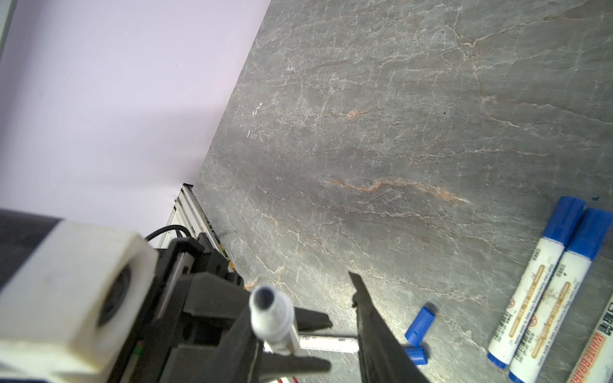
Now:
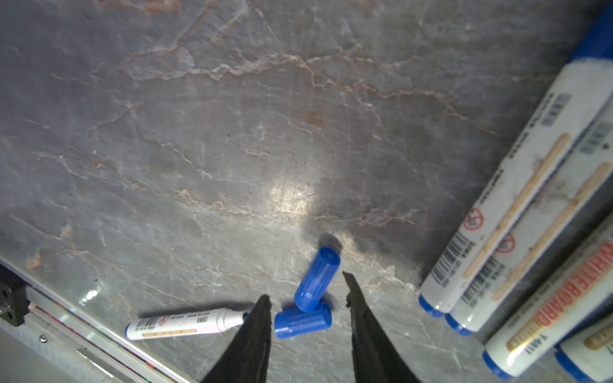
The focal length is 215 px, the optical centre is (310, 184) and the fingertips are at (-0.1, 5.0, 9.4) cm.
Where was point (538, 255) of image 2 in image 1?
[552, 330]
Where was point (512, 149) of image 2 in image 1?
[525, 270]
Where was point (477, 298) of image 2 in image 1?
[522, 356]
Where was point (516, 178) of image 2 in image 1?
[526, 282]
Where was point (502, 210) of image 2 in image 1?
[522, 298]
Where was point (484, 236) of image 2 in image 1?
[516, 311]
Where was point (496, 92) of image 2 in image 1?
[514, 243]
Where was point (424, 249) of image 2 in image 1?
[489, 323]
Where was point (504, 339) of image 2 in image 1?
out of view
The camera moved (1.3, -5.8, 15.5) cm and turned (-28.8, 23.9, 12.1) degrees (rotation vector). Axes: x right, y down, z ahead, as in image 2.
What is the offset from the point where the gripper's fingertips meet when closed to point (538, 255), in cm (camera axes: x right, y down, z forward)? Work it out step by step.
Same point in image 1: (552, 330)
Lens distortion: small
Corrected for the turn = (552, 330) rotated by (28.8, -23.9, -12.1) degrees = (400, 160)
Parallax in x = 400 - 538 = -138 px
Pixels from centre = 400 - 310 = 90 px
Depth = (focal length * move right - pixels from centre * move ahead) / parallax = (215 * 1.3 - 90 * 15.5) / (-138) = (279.5 - 1395) / (-138) = -1115.5 / (-138) = 8.1 cm
Right of the camera: about 8.6 cm
Down from the camera: about 2.5 cm
From the fingertips = (right, down, depth) - fingertips = (8.6, 2.5, 8.1) - (-0.1, 5.0, 9.4) = (8.7, -2.5, -1.3) cm
Between the fingers? no
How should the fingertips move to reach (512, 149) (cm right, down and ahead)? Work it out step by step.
Same point in image 1: (525, 270)
Lens distortion: small
Corrected for the turn = (525, 270) rotated by (28.8, -23.9, -12.1) degrees = (390, 124)
Parallax in x = 390 - 512 = -122 px
Pixels from centre = 390 - 310 = 80 px
Depth = (focal length * move right - pixels from centre * move ahead) / parallax = (215 * 1.3 - 80 * 15.5) / (-122) = (279.5 - 1240) / (-122) = -960.5 / (-122) = 7.9 cm
Right of the camera = (x - centre x) * depth / focal length = (512 - 310) * 7.9 / 215 = 7.4 cm
Down from the camera = (y - centre y) * depth / focal length = (149 - 184) * 7.9 / 215 = -1.3 cm
From the fingertips = (right, down, depth) - fingertips = (7.4, -1.3, 7.9) - (-0.1, 5.0, 9.4) = (7.5, -6.3, -1.5) cm
Between the fingers? no
